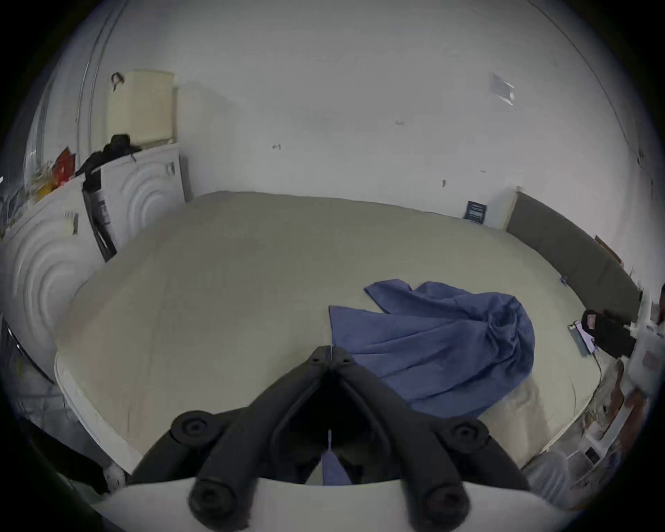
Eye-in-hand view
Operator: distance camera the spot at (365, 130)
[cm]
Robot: 86.5 centimetres
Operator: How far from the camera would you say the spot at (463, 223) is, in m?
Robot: 0.970 metres
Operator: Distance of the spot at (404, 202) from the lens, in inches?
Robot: 42.8 inches
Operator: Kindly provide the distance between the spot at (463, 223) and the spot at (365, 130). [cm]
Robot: 76.1 centimetres
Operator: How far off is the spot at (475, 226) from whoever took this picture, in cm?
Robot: 96.6 centimetres
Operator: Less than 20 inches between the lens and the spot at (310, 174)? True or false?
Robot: false
